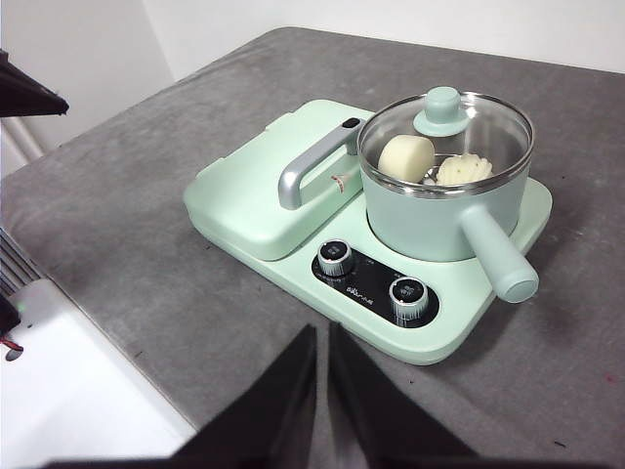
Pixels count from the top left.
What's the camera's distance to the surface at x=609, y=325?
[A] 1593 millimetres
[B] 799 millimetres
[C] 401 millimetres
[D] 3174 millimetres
C
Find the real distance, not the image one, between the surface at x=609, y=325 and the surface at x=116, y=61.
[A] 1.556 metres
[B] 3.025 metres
A
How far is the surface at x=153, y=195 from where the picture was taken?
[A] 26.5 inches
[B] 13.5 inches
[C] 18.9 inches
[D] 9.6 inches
A
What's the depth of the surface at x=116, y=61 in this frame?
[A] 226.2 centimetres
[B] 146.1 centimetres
B
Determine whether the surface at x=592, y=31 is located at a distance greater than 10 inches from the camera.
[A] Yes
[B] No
A
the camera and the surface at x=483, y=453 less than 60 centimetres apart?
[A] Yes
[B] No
A
